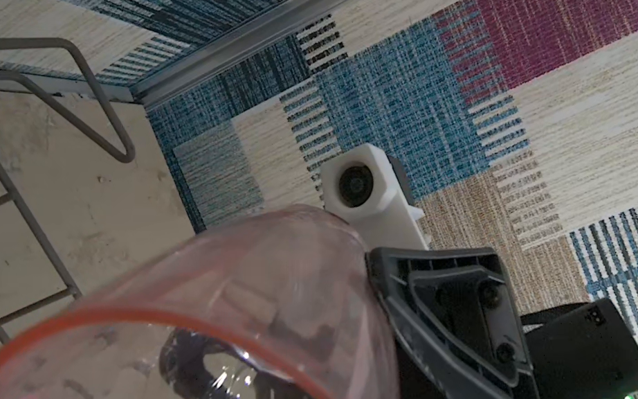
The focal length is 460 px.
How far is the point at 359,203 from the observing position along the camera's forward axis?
235 mm

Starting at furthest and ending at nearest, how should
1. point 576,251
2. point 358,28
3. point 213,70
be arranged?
point 213,70 → point 358,28 → point 576,251

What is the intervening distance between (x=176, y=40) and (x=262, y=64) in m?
0.12

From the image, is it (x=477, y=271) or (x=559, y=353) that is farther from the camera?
(x=559, y=353)

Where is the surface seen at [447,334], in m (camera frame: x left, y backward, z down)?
(-0.039, -0.137, 0.038)

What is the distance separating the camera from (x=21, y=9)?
19.25 inches

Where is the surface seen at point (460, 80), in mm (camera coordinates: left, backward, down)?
(-200, -627, -156)

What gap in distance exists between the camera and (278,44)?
70.7 cm

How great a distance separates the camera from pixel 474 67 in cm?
61.9

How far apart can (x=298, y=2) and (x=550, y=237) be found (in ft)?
1.53

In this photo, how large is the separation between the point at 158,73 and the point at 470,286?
67.4 cm

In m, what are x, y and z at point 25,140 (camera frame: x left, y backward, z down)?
(0.295, -0.536, -0.057)

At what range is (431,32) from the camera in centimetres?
63.2

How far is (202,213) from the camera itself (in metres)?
0.78

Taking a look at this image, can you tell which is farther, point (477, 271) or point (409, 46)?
point (409, 46)

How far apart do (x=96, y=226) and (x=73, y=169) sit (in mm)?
65

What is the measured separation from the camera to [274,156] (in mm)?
732

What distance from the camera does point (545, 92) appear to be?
0.59 m

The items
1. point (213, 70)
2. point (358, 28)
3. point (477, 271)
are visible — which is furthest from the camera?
point (213, 70)

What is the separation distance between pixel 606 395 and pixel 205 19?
0.61 metres

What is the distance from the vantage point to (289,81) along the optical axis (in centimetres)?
70.9

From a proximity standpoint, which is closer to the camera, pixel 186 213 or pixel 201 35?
pixel 201 35

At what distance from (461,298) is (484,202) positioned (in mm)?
503
